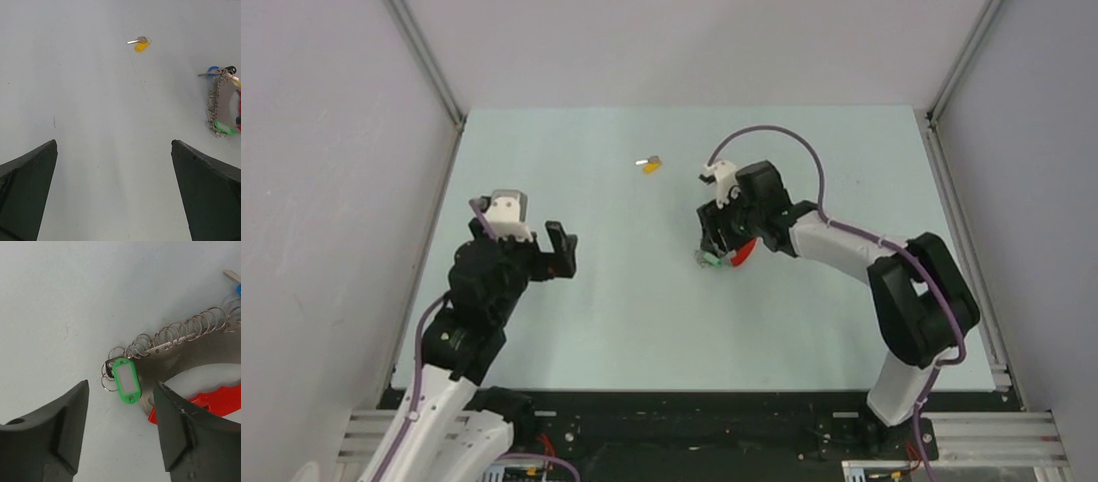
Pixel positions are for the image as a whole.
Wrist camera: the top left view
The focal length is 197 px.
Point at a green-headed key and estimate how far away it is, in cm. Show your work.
Position in the image: (224, 128)
Edges: (214, 123), (234, 133)
Span in the image = sqrt((234 - 214)^2 + (133 - 123)^2) = 22 px
Actual span: about 4.9 cm
Depth = focal length * actual span / span in the image = 197 * 4.9 / 22 = 43.9 cm
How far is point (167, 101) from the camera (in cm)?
43.7
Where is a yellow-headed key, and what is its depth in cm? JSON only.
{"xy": [141, 45], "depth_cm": 50.1}
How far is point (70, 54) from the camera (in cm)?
46.2
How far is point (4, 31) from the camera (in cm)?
47.0
